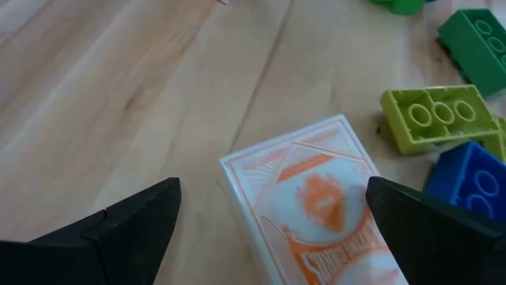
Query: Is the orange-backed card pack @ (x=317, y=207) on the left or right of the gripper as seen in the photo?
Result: right
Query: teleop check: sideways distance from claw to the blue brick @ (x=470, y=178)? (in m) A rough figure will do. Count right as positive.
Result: 0.10
